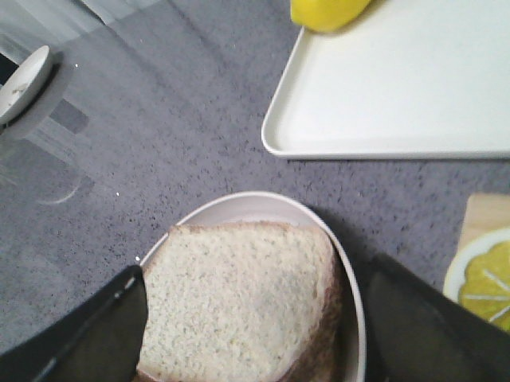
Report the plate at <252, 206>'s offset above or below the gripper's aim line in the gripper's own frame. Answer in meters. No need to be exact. 0.04 meters down
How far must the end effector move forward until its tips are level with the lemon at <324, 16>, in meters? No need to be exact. about 0.26 meters
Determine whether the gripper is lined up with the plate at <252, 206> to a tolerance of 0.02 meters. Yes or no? no
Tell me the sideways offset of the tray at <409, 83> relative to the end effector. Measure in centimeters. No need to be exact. 10 centimeters to the right
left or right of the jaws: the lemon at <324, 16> right
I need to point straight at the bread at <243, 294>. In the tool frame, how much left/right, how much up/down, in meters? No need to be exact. 0.01 meters to the left, 0.06 meters down
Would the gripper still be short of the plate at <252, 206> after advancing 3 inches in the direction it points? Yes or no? yes
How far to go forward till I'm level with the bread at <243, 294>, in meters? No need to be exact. about 0.07 meters
